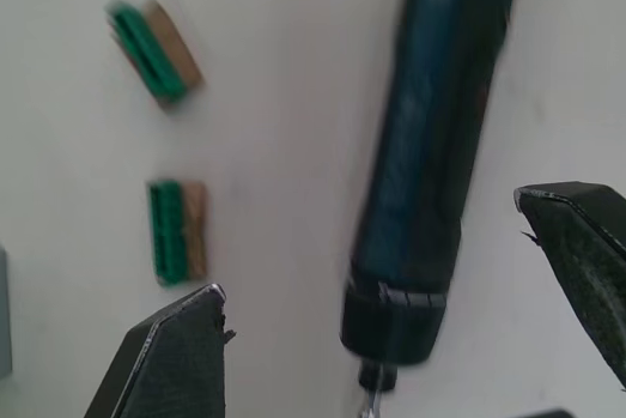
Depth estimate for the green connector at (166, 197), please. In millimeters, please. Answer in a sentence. Seen from the camera, the green connector at (166, 197) lies at a depth of 191 millimeters.
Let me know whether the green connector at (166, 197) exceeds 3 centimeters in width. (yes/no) no
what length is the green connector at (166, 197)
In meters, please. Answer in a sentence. Taking its longest dimension, the green connector at (166, 197) measures about 0.042 meters.
